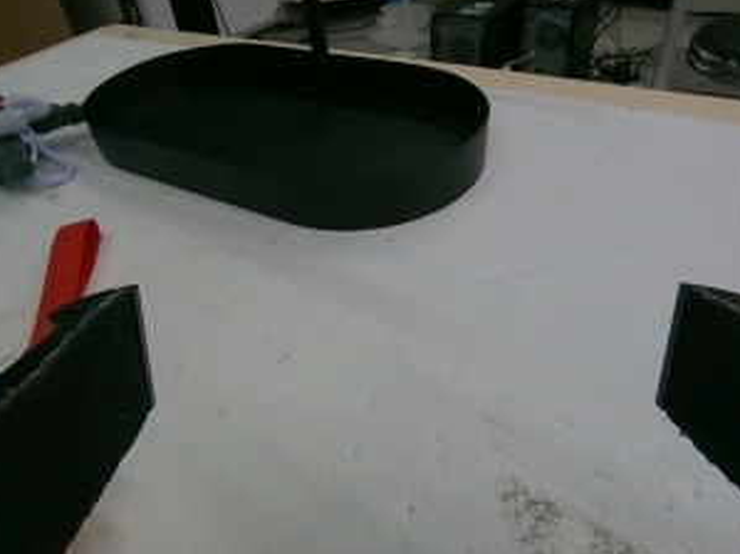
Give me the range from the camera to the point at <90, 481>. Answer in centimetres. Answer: 7.0
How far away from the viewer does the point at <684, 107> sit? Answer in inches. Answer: 13.8
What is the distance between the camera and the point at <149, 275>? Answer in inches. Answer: 10.5
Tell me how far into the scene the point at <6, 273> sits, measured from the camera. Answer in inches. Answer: 10.9
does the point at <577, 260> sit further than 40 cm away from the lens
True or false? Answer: False
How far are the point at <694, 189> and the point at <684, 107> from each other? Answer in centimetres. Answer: 9.9
